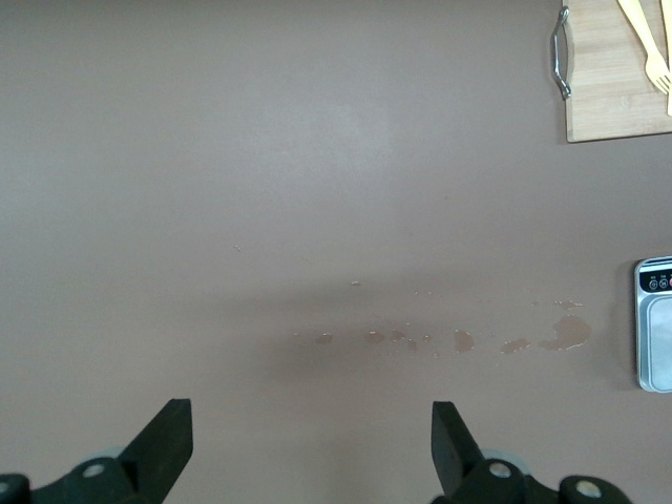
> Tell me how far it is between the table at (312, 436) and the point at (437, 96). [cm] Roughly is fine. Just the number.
54
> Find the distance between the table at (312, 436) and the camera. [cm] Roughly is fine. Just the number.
64
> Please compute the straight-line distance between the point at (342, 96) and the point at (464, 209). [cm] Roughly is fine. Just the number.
24
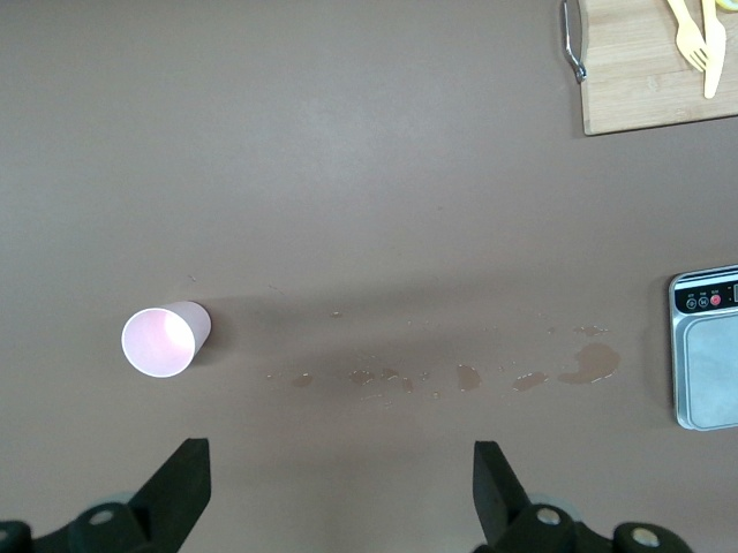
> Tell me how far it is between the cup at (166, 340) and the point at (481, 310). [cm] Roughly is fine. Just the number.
38
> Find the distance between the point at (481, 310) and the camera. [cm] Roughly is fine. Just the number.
55
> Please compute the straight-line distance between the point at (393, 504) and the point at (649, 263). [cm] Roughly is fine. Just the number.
45
